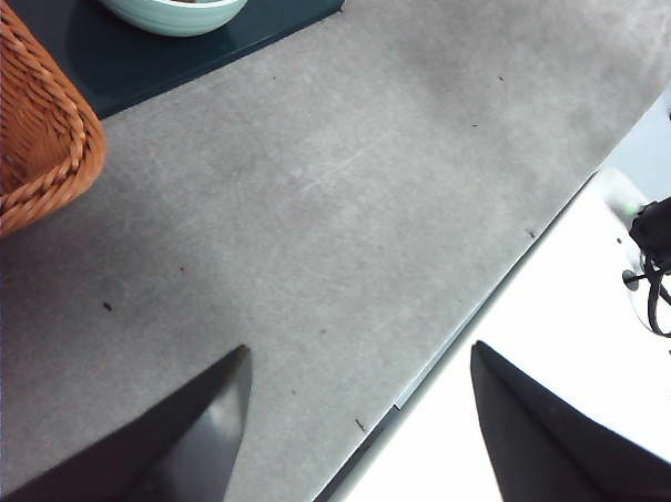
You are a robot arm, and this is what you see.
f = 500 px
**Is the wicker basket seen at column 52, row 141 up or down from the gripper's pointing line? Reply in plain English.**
To aim directly at the wicker basket seen at column 52, row 141, the end effector must shift, in its own frame, up.

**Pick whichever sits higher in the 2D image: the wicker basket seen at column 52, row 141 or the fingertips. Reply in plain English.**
The wicker basket seen at column 52, row 141 is higher in the 2D image.

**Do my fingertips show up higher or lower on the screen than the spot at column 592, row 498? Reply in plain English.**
The fingertips are higher in the frame.

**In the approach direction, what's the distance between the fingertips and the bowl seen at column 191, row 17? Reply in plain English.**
Along where the gripper points, the separation between its tips and the bowl seen at column 191, row 17 is 22.8 centimetres.

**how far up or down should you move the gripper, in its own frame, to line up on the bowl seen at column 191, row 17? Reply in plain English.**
The gripper's vertical error to the bowl seen at column 191, row 17, expressed in its own frame, is 8.8 centimetres up.

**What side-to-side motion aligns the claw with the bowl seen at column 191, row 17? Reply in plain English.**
The left-right offset of the bowl seen at column 191, row 17 with respect to the end effector is 10.5 centimetres left.

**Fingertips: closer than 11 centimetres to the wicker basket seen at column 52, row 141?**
no

